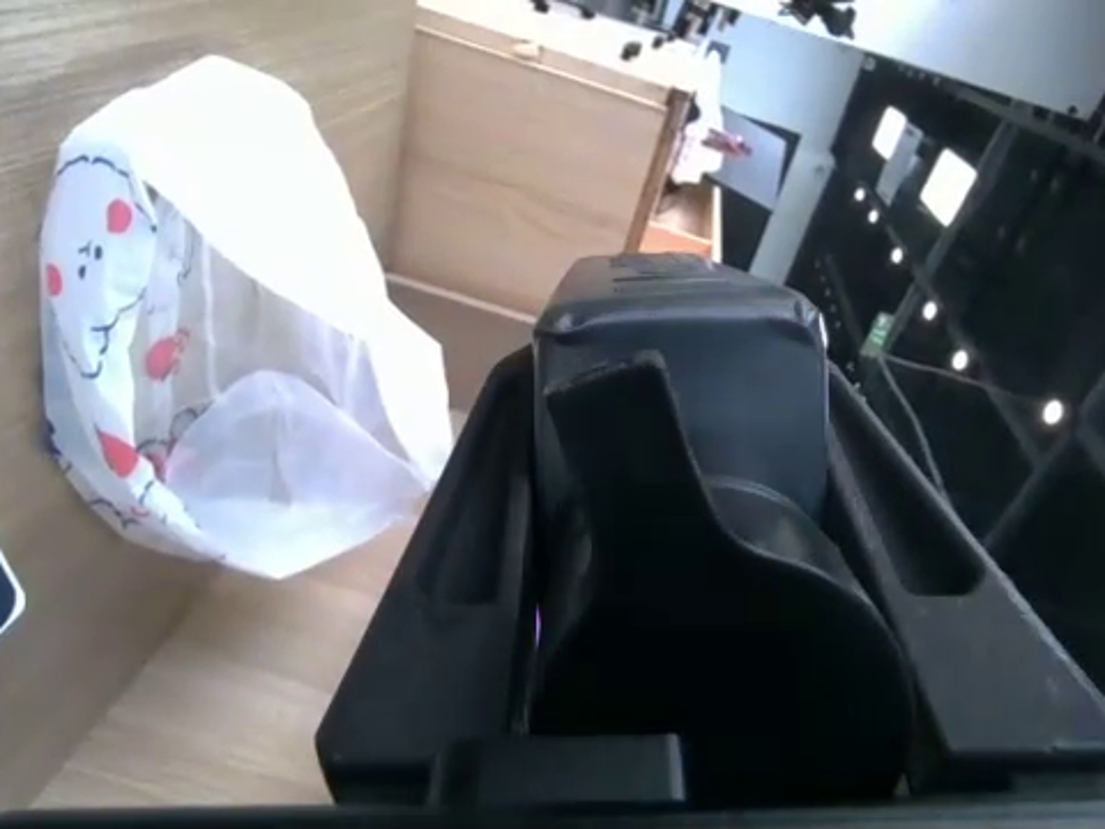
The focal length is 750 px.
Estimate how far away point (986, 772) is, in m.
0.063
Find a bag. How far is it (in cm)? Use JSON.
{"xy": [245, 388], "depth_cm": 54.4}
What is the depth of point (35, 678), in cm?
42.2
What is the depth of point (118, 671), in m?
0.512
